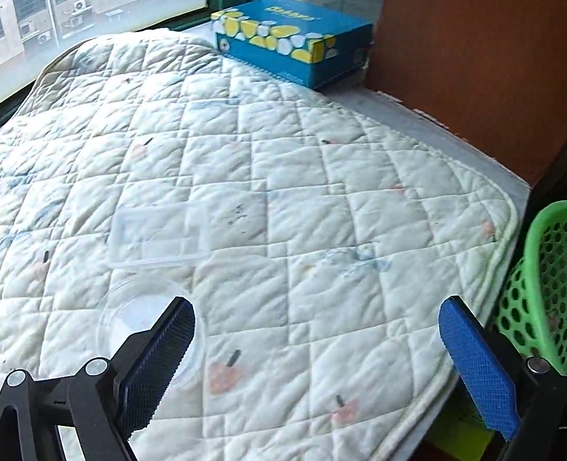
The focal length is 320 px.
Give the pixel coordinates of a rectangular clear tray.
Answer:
(158,236)

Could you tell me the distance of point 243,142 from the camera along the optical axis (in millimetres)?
359

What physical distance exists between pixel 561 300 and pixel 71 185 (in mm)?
667

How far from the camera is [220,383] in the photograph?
0.695 ft

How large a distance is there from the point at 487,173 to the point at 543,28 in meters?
0.21

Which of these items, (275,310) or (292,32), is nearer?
(275,310)

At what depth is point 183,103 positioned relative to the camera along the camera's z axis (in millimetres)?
403

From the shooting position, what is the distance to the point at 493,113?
0.33 m

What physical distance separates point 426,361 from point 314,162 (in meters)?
0.23

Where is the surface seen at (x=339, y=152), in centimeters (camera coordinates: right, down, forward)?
(6.2, -8.8, 35.0)

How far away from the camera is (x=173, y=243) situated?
278 millimetres

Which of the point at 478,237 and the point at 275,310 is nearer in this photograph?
the point at 275,310

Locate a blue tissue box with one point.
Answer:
(295, 39)

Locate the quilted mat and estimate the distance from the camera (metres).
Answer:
[263,191], 0.320 metres

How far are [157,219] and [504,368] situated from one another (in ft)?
0.96

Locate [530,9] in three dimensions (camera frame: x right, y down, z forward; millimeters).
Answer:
(264, -240, 209)

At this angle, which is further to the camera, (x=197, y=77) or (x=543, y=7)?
(x=197, y=77)

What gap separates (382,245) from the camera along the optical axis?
0.28 m

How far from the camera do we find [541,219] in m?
0.24

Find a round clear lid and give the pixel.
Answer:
(132,317)

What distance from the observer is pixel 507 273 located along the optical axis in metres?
0.28
